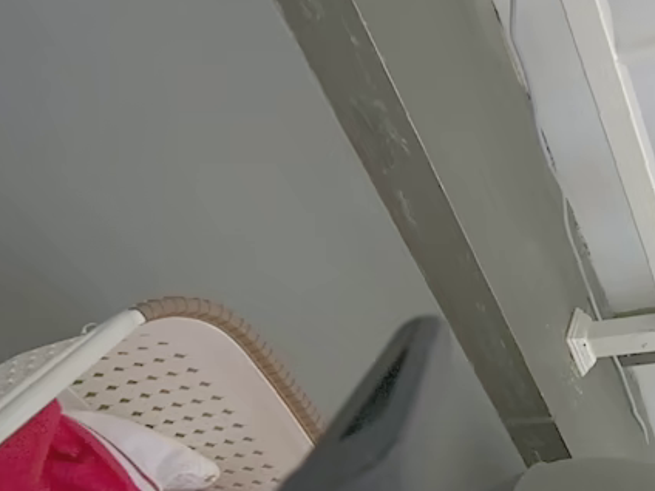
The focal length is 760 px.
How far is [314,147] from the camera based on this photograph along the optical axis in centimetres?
75.4

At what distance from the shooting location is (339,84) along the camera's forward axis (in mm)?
764

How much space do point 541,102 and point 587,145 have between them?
92 millimetres

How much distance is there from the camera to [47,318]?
527mm

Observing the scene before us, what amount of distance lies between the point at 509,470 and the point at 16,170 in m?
0.66

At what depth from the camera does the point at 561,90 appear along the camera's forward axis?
1.02m

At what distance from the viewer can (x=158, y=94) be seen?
0.63 meters

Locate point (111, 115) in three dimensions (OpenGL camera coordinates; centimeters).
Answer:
(-14.2, 8.9, -59.2)

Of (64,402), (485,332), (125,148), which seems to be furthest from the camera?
(485,332)

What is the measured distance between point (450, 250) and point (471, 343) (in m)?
0.13

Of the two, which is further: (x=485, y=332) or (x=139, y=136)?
(x=485, y=332)

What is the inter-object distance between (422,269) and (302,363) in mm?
220

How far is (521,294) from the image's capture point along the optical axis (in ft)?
2.92

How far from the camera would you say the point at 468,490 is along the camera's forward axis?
0.84 m

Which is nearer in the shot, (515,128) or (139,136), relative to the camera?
(139,136)

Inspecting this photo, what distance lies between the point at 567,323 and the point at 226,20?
580 mm

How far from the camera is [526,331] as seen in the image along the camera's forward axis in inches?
34.90

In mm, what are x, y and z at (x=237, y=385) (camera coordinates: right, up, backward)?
(-52, -84, -485)

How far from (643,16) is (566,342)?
0.44 metres

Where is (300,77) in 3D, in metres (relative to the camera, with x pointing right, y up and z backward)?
(-0.021, 0.157, -0.754)

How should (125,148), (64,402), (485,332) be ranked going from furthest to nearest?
(485,332)
(125,148)
(64,402)

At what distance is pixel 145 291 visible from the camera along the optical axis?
0.58 metres
